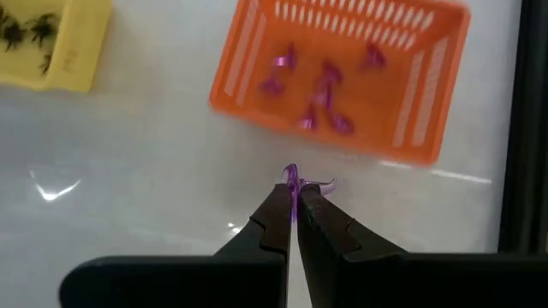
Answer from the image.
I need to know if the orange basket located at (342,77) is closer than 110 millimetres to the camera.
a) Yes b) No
b) No
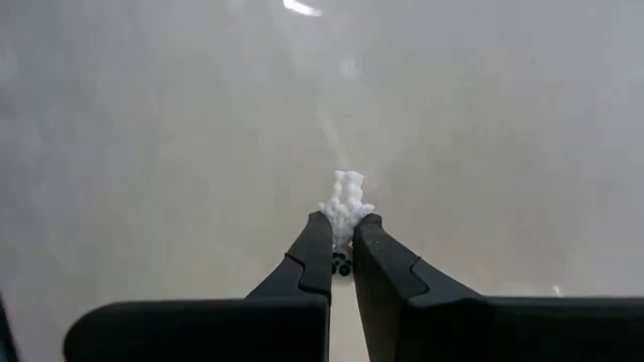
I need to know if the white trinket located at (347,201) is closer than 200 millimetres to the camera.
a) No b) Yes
b) Yes
